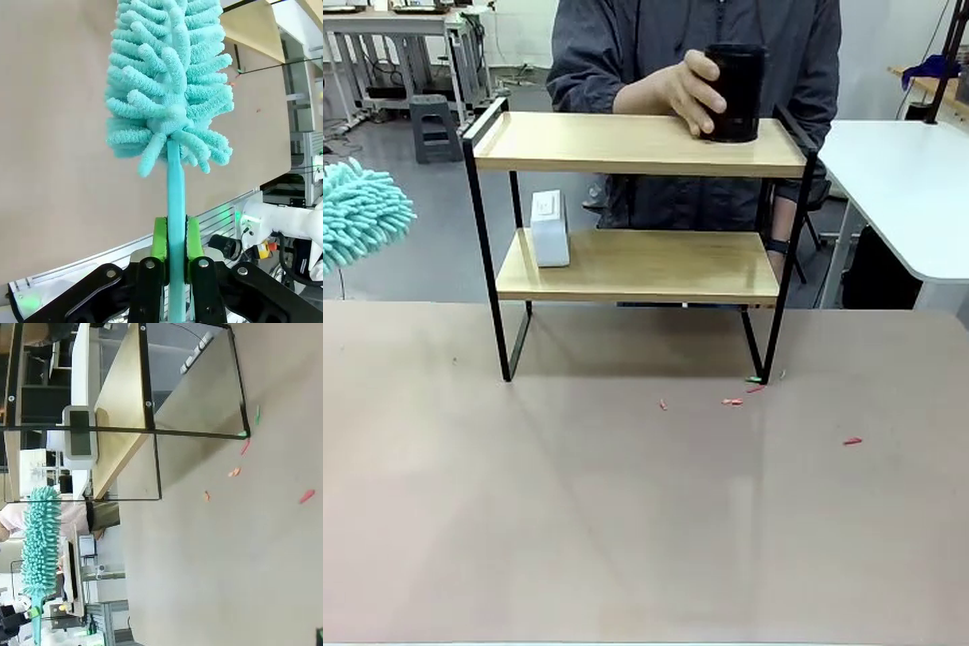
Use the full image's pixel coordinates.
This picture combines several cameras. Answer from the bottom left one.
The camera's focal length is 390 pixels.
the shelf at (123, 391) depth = 60.6 cm.
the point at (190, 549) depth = 76.5 cm.
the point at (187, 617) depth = 78.2 cm.
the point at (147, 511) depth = 101.8 cm.
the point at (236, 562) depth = 59.3 cm.
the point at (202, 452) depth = 71.5 cm.
